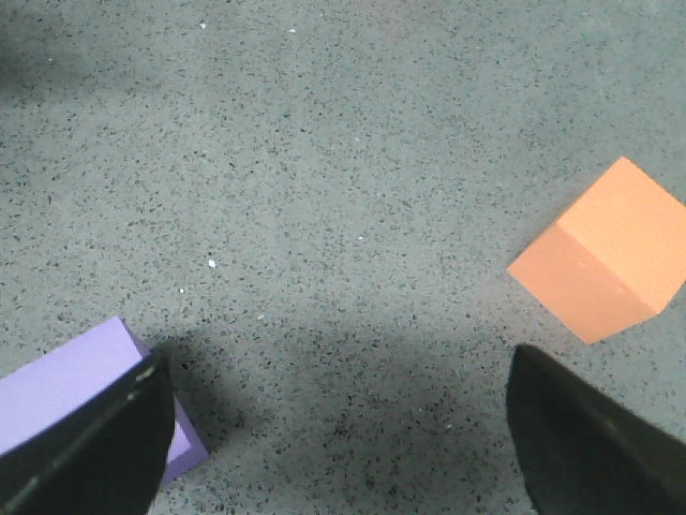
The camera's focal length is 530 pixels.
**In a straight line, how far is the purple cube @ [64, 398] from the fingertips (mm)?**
131 mm

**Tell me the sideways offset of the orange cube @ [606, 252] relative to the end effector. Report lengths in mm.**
right 120 mm

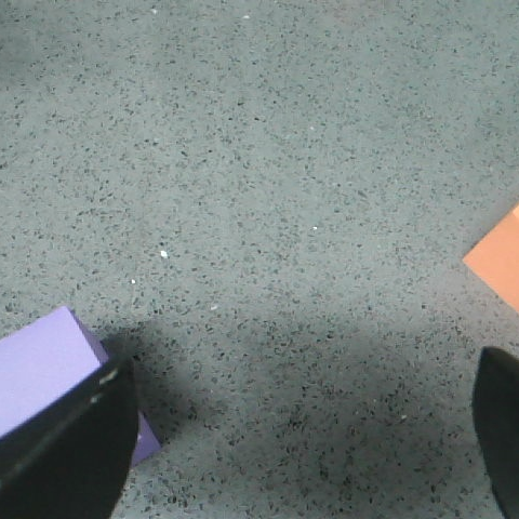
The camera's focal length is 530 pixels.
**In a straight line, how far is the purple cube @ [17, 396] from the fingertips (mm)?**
131 mm

